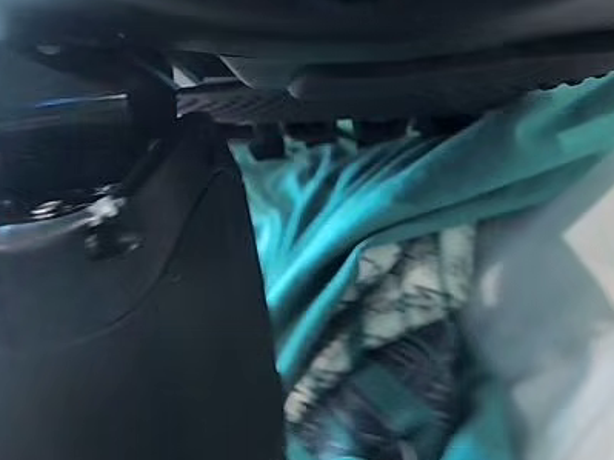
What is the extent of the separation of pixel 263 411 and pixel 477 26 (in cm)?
6.2

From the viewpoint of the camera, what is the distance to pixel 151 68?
6.0 centimetres

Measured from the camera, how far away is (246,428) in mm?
70

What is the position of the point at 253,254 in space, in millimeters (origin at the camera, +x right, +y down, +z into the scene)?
(-8, 4, 71)

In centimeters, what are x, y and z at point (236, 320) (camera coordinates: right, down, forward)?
(-1.0, 1.3, 6.7)

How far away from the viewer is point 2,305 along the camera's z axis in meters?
0.046

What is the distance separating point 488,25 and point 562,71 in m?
0.020

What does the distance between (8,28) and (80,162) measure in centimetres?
1.8

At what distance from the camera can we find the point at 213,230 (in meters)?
0.062

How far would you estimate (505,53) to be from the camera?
6.1 cm

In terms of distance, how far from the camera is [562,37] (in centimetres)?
5.9

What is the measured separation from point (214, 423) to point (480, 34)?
2.40 inches

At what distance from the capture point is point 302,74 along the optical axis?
0.066 meters

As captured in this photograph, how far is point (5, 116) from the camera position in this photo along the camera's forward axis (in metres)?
0.055

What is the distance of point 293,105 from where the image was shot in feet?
0.262

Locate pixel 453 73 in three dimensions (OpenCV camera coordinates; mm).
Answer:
(21, -23, 65)
